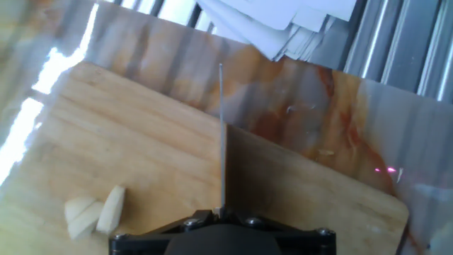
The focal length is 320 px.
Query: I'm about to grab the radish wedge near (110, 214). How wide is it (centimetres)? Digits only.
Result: 1.5
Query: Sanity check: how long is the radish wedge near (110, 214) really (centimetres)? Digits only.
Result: 3.9
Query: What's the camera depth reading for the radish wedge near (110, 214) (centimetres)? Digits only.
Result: 25.6
